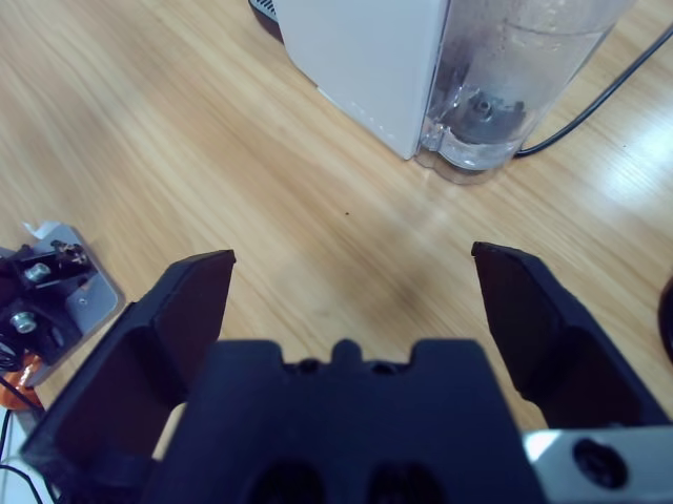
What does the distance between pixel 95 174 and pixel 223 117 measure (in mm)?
143

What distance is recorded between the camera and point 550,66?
0.157 metres

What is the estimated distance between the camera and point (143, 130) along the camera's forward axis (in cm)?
32.3

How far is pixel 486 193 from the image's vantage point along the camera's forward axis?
0.276m

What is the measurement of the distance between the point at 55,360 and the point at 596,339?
359 mm

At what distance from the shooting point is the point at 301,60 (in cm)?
30.5

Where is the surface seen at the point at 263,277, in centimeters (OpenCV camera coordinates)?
(-7.1, 0.9, 27.2)

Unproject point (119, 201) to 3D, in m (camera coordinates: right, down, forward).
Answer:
(-0.220, -0.064, 0.303)

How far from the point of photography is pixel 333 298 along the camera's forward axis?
0.262 metres

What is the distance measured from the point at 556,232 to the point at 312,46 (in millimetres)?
264

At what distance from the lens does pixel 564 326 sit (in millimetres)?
73

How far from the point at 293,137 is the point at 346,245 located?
12.5cm

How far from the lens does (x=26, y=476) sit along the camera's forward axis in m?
0.235

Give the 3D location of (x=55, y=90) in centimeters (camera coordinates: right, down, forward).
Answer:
(-33.7, -20.5, 35.0)

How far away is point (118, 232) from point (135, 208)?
1.08 inches

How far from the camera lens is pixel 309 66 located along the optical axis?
0.988 ft

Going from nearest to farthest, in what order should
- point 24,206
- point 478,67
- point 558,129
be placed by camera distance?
point 478,67, point 558,129, point 24,206

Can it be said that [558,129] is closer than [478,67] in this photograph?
No

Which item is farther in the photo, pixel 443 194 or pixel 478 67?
pixel 443 194

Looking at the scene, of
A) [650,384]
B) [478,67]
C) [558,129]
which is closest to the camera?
[478,67]

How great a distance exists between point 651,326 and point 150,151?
47.2 cm

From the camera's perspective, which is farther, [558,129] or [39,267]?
[558,129]

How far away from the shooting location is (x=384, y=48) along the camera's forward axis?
20.6 cm
